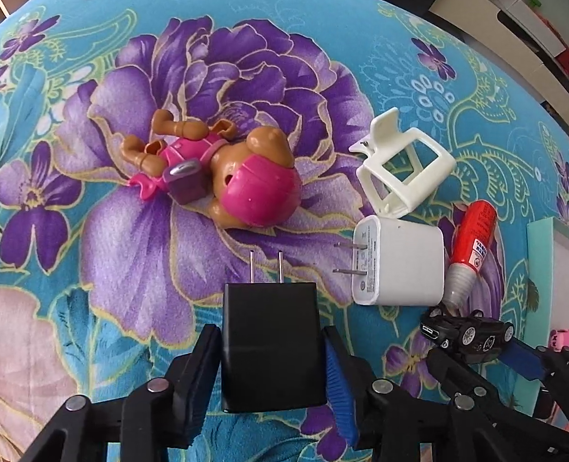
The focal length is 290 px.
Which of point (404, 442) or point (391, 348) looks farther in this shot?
point (391, 348)

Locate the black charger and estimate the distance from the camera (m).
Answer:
[271,343], 0.100 m

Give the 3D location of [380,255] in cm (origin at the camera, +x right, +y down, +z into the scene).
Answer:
(4.2, 1.0, 11.9)

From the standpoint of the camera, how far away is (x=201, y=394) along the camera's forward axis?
75mm

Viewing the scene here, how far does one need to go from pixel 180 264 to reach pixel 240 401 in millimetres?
66

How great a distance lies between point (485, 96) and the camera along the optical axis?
19.9cm

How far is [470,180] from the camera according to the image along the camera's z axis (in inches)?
6.90

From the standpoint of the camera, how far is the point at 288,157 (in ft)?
0.362

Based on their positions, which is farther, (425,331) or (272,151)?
(425,331)

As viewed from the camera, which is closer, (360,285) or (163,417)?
(163,417)

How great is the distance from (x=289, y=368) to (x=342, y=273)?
0.058 metres

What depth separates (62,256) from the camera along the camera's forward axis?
0.361ft

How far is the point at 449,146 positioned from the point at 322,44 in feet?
0.374

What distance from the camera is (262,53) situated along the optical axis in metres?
0.158

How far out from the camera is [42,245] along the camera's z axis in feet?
0.351

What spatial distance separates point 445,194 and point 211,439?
0.651ft

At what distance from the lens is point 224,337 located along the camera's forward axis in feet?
0.328

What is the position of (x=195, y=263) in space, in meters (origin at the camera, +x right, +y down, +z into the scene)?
(-0.041, 0.014, 0.124)

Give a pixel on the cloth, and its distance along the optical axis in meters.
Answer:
[31,218], 0.107 meters
